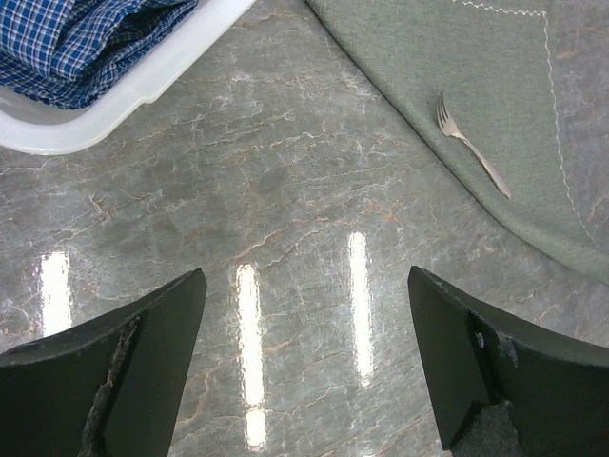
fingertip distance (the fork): 37.2 centimetres
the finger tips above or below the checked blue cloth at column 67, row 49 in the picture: below
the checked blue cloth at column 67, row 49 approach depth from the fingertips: 12.4 centimetres
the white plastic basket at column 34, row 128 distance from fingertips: 14.6 centimetres
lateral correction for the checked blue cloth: left
